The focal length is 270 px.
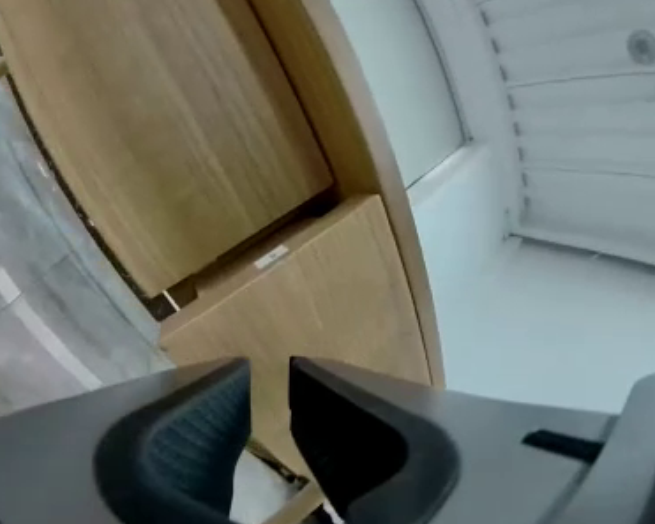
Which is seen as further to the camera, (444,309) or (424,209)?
(444,309)

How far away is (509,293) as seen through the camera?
2.22 metres

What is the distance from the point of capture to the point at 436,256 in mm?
1964

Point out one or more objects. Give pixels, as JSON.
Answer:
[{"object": "drawer", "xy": [301, 293]}]

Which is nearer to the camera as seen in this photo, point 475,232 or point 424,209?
point 424,209

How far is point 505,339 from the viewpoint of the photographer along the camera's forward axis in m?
1.94

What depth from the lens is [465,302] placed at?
232.9cm

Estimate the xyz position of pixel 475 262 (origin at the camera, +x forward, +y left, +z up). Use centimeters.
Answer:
(235.1, -133.4, -2.3)

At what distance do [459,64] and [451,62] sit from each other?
7.6 cm

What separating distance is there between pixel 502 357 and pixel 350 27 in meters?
2.49

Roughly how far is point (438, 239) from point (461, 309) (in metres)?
0.77

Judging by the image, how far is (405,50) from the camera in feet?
5.30

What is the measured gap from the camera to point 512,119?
81.67 inches

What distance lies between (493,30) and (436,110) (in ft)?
2.99

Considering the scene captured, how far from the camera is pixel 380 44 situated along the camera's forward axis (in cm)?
148.9

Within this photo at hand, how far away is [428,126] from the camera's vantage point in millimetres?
1900

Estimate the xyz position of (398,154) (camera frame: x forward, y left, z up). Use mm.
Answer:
(1791, -511, 738)
